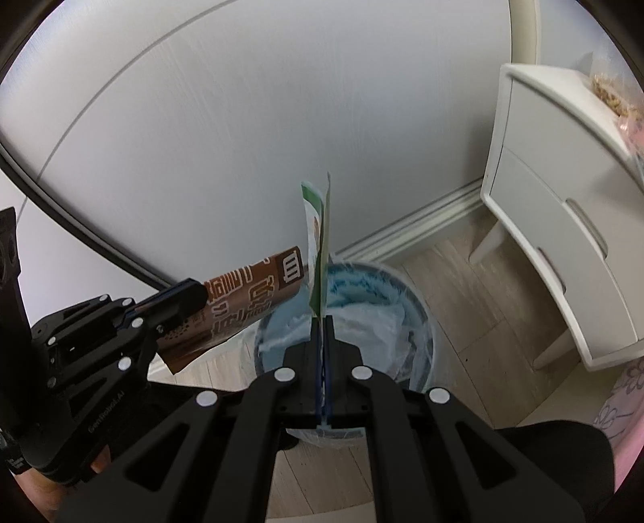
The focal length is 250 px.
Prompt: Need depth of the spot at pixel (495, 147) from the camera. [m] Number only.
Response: 0.281

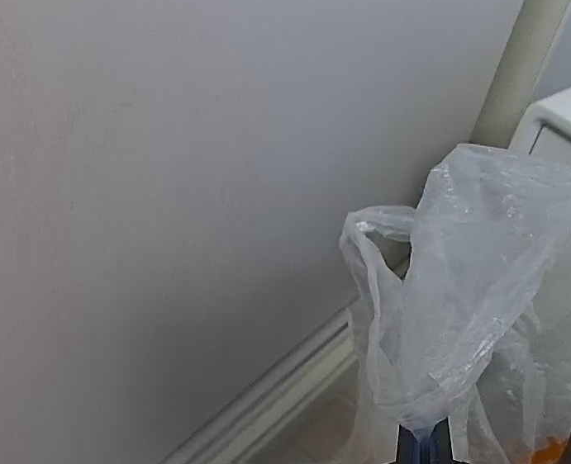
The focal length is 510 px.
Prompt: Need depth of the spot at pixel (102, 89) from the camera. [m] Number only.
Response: 0.246

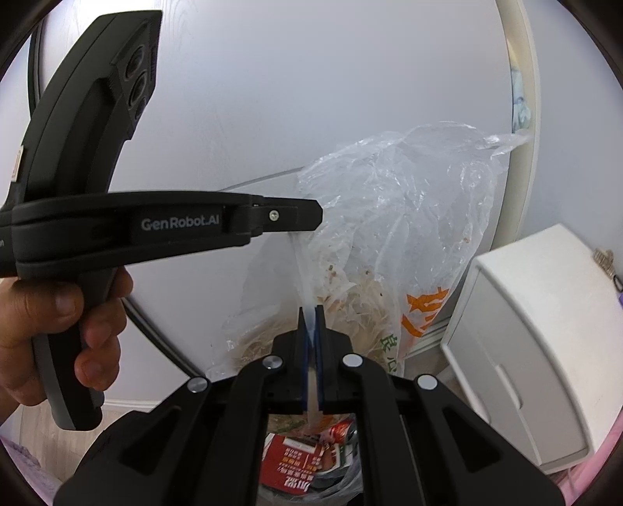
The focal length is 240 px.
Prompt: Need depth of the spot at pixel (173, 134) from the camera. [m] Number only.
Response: 0.253

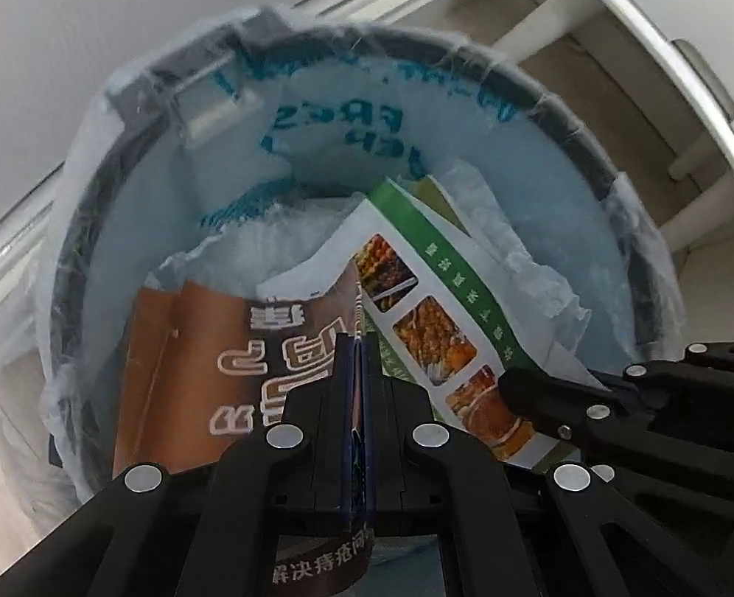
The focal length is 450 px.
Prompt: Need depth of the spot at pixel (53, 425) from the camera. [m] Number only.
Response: 0.114

